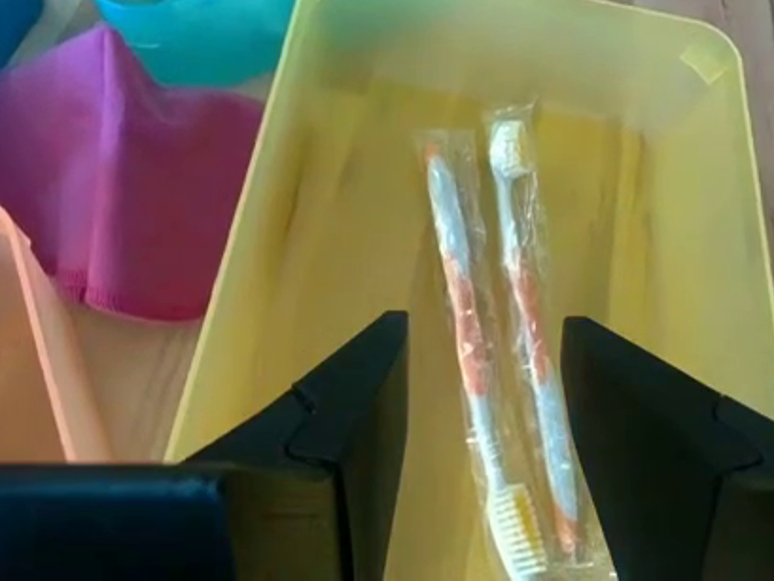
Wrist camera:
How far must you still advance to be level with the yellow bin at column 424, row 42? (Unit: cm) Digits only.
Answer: 20.8
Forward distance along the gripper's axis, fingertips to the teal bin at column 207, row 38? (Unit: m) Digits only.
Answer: 0.168
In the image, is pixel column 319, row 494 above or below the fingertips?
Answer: below
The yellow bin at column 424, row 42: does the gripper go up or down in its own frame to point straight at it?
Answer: up
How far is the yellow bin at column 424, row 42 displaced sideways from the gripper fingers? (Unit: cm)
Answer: 1.4 to the left
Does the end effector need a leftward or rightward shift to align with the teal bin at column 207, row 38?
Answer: left
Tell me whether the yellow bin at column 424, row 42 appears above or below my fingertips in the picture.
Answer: above
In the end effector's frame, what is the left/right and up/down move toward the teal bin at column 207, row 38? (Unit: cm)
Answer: 10.3 to the left; 5.0 up
